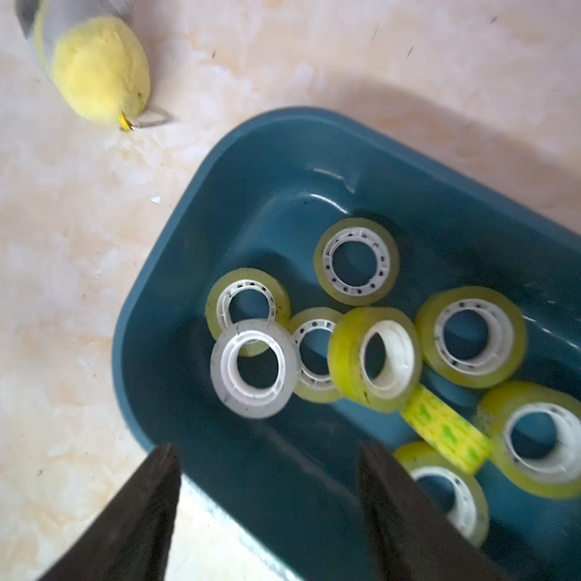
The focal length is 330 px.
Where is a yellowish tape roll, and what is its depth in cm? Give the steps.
Location: (562, 475)
Edges: (523, 489), (556, 391)
Size in pixels = sqrt((556 - 523)^2 + (489 - 391)^2) = 103 px
Actual size ≈ 4.8 cm
Depth = focal length * actual size / size in pixels = 330 * 4.8 / 103 = 15.4 cm
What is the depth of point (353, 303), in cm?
18.2
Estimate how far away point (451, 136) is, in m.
0.194
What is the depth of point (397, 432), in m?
0.187
